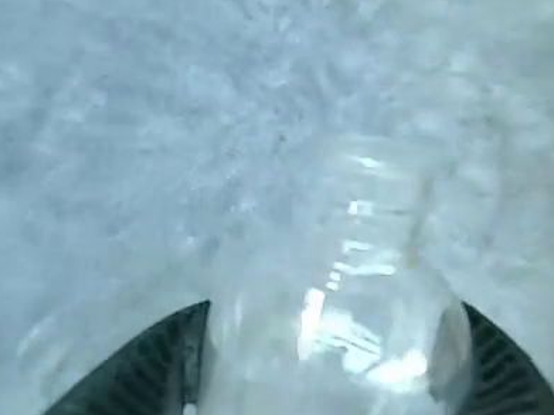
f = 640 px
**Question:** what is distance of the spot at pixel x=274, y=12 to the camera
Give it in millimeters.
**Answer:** approx. 151mm

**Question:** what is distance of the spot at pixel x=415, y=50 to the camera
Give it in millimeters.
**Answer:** approx. 153mm

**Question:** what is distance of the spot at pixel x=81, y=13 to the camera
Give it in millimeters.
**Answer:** approx. 150mm

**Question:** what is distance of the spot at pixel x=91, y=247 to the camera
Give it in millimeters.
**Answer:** approx. 165mm

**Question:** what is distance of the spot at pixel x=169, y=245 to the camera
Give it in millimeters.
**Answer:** approx. 165mm

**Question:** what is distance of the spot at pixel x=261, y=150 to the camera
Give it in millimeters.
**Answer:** approx. 159mm

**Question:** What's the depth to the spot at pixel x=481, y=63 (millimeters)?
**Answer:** approx. 154mm

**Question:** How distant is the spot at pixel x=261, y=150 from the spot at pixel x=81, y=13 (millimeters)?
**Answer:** approx. 53mm

